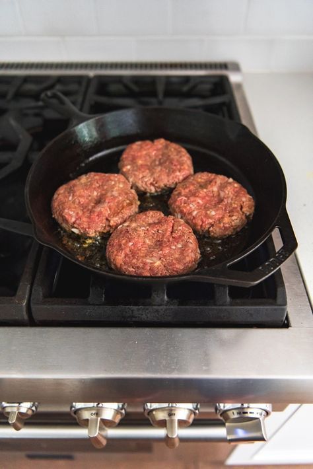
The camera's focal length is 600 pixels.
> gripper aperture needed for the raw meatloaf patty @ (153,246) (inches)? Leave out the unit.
4.1
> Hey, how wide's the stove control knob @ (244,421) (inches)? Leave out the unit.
2.1
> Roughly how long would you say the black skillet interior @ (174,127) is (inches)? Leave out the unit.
13.4
